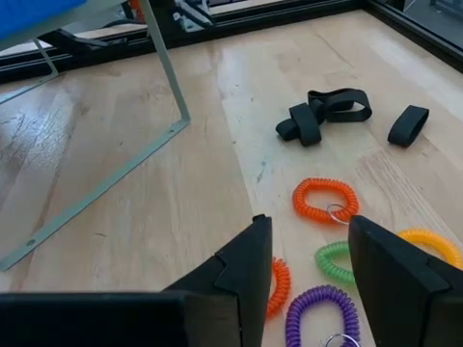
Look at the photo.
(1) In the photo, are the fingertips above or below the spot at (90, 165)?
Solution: The fingertips appear below the spot at (90, 165) in the photo.
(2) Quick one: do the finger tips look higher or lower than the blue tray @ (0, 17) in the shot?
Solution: The finger tips are lower in the shot.
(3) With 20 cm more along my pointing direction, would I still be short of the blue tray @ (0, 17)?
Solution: Nope
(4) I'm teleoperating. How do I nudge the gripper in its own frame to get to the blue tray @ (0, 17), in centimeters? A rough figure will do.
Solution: The gripper should go 18 cm to the left, 8 cm up and 11 cm forward.
